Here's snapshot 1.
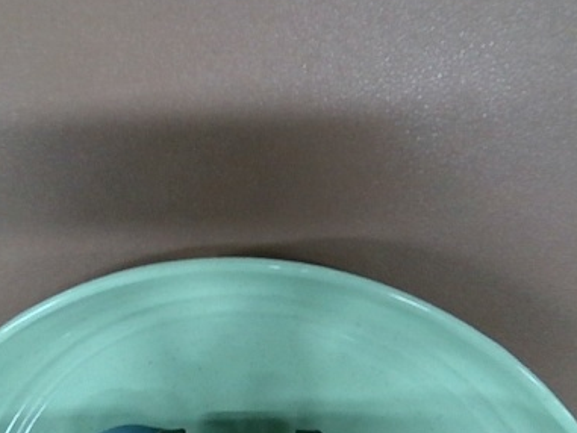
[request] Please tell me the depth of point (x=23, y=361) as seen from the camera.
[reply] 14.7 centimetres
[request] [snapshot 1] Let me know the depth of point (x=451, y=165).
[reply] 14.7 centimetres
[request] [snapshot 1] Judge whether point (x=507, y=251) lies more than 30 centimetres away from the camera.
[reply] No
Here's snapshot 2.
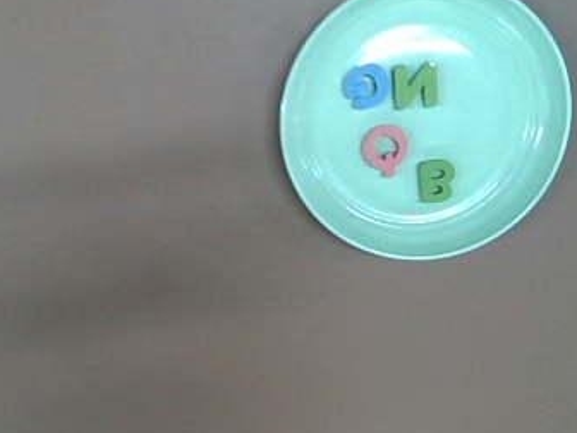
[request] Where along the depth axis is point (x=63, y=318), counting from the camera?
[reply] 52.6 centimetres
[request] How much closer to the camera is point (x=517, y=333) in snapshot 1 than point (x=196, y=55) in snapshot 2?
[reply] 32.7 centimetres
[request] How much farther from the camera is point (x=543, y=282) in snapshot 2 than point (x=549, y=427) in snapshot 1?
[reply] 38.6 centimetres
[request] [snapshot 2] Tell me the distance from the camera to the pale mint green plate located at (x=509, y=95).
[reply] 48.7 centimetres
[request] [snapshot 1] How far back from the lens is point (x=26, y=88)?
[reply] 15.1 centimetres
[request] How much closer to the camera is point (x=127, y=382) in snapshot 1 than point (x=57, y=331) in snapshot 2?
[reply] 37.2 centimetres
